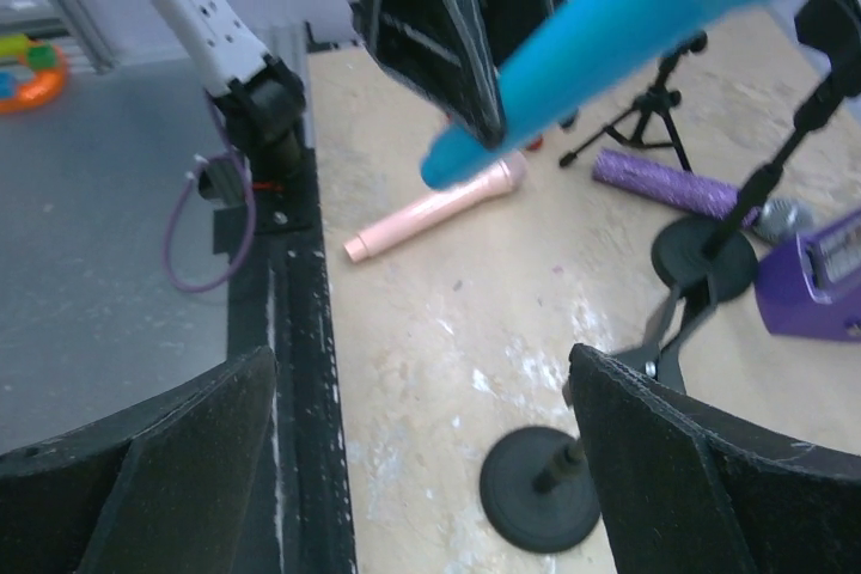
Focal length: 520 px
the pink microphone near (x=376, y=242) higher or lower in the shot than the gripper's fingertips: higher
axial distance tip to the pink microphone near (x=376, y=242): 13.9 in
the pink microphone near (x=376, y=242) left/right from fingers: left: 2.1 in
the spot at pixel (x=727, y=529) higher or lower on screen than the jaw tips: lower
